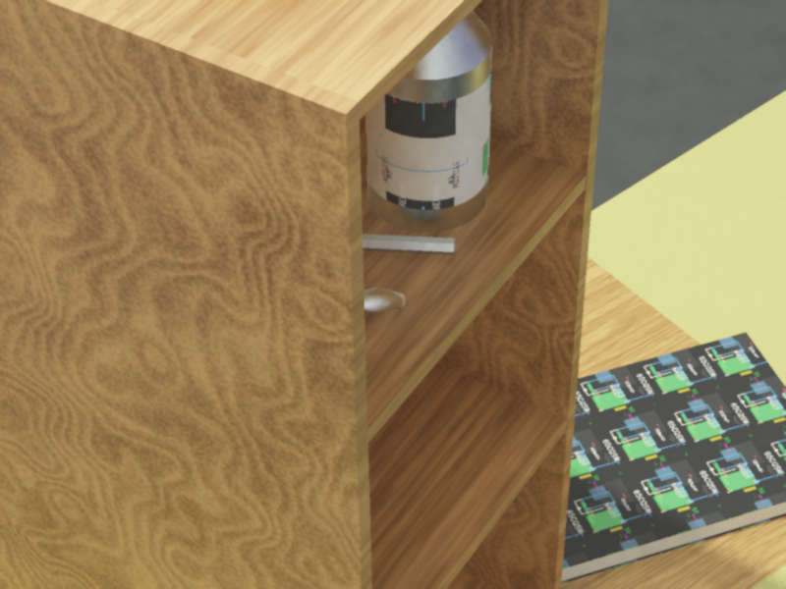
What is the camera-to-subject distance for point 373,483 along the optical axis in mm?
1091

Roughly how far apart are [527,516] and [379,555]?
0.179 metres

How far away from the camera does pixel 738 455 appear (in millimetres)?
1346

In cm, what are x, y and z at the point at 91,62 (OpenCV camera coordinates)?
(-12.7, -9.8, 79.9)

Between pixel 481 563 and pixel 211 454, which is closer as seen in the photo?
pixel 211 454

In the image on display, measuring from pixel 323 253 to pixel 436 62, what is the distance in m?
0.151

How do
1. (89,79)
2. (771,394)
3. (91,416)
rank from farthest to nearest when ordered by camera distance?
(771,394) → (91,416) → (89,79)

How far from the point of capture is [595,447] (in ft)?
4.437

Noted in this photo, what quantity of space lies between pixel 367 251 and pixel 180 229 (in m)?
0.145

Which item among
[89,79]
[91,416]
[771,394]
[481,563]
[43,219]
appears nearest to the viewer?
[89,79]

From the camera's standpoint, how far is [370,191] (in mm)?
974

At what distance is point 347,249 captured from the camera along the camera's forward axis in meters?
0.781

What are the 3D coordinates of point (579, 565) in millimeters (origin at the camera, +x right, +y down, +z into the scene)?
(126, 183, 1280)

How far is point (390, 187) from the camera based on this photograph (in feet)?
3.130

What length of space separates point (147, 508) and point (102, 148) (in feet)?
0.804

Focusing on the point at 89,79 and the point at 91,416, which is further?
the point at 91,416

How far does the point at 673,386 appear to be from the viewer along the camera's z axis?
4.579 ft

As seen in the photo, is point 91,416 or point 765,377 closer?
point 91,416

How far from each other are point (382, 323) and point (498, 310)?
0.195 metres

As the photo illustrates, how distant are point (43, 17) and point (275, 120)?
0.388ft

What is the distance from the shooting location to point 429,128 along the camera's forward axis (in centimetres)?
92.0

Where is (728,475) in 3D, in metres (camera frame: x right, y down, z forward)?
(0.235, 0.127, 1.331)

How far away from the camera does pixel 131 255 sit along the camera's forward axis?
0.868m
